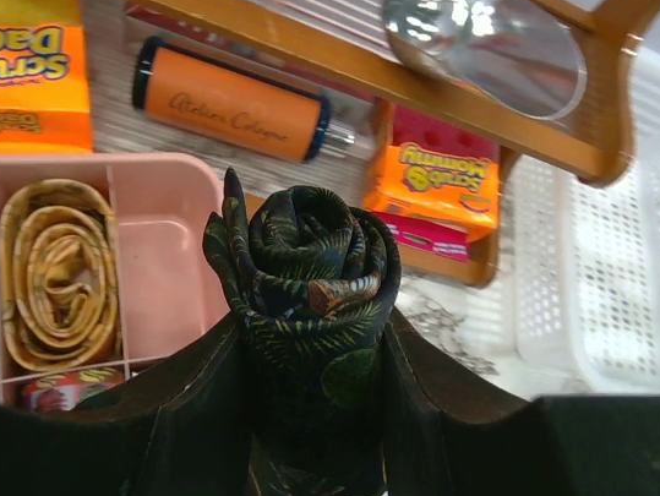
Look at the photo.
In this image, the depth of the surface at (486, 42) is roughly 10.0 in.
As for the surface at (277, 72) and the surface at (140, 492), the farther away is the surface at (277, 72).
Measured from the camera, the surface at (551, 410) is 1.3 in away.
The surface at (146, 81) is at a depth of 12.6 in.
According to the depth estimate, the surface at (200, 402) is 3.1 in from the camera.
